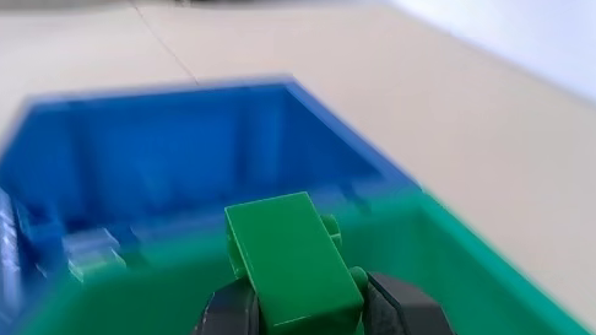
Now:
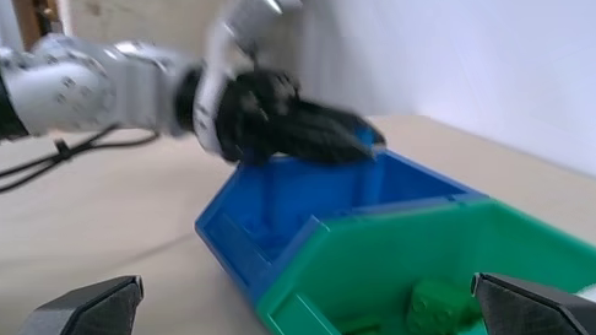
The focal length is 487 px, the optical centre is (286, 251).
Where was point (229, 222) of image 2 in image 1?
out of view
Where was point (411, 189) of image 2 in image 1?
[312, 151]
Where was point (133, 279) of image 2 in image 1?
on the gripper
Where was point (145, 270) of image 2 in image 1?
out of view
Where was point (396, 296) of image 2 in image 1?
out of view
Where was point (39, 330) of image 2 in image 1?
on the gripper
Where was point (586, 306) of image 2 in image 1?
on the gripper
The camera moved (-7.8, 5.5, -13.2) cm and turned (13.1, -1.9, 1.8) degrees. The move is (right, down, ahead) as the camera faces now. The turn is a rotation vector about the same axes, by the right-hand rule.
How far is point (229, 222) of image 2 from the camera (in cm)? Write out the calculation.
In image 1: out of view, so can't triangulate
Estimated depth ≈ 34.5 cm
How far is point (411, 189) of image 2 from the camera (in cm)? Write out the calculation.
In image 1: (312, 151)
Lens distortion: small
Without the rotation = (312, 151) rotated by (-13.1, 1.9, -1.8) degrees = (326, 263)
Disparity in x = 326 - 411 = -85 px
Pixels from centre = 326 - 286 = 40 px
Depth = (focal length · move right - pixels from centre · move ahead) / disparity = (487 · (-7.8) - 40 · (-13.2)) / (-85) = (-3798.6 - (-528)) / (-85) = -3270.6 / (-85) = 38.5 cm
